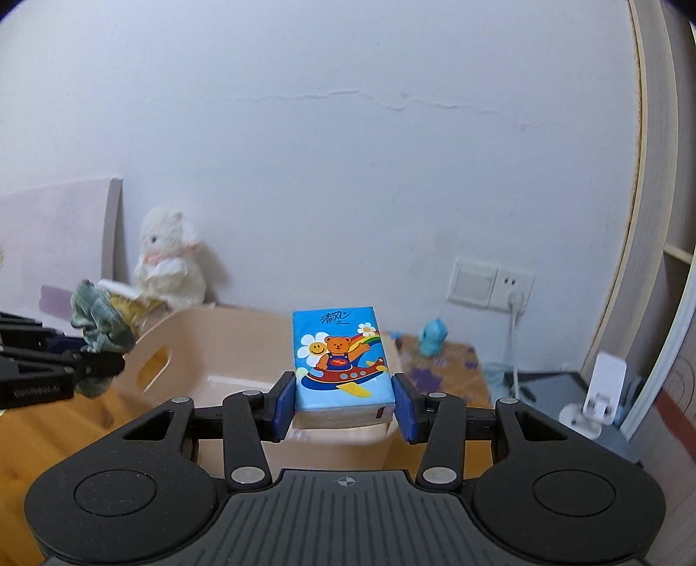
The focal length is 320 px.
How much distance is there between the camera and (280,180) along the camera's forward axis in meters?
0.589

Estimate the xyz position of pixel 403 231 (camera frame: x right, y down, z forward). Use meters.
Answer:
(0.104, -0.139, 0.599)

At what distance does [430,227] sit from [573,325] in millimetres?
410

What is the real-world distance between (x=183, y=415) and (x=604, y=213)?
76.1cm

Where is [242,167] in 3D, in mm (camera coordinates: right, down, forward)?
(-213, -276, 586)

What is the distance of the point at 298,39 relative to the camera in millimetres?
466

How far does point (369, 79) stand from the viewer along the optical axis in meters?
0.489

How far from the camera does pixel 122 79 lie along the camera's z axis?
1.680 ft

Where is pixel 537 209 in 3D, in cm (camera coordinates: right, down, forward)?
(36.8, -18.7, 53.7)

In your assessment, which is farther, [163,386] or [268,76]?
[268,76]

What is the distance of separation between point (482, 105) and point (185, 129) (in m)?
0.602

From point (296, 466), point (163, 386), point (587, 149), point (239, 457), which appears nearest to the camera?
point (239, 457)

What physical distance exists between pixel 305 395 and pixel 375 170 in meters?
0.519

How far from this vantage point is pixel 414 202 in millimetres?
573

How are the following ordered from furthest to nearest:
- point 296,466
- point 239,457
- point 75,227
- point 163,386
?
point 75,227 > point 163,386 > point 296,466 > point 239,457

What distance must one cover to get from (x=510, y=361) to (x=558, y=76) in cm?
63.1

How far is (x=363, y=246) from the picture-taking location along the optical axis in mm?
621

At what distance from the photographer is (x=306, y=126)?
0.540 metres

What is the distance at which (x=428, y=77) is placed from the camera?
47.2 centimetres

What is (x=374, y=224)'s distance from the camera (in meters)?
0.601

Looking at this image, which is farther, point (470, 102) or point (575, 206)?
point (575, 206)

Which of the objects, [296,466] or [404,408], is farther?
[296,466]

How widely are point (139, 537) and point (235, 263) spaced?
0.686 m
